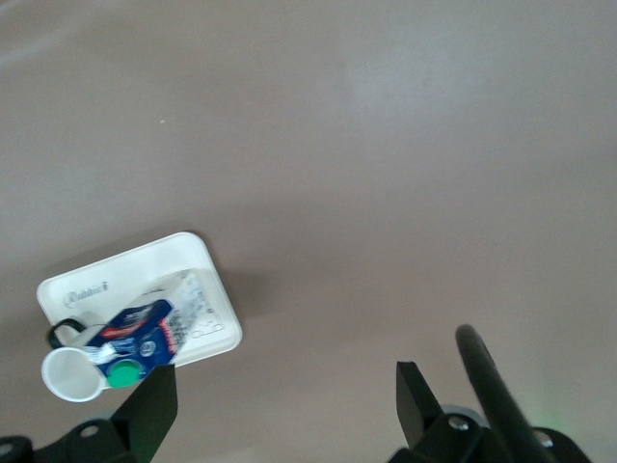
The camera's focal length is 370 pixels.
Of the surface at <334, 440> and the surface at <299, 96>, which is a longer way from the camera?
the surface at <334, 440>
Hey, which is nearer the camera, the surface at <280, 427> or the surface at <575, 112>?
the surface at <575, 112>
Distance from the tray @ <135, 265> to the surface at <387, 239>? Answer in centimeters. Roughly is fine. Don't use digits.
forty-two centimetres
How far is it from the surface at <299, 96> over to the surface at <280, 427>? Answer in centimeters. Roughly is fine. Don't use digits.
fifty-nine centimetres
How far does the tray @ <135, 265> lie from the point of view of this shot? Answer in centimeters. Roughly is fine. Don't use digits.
sixty-two centimetres
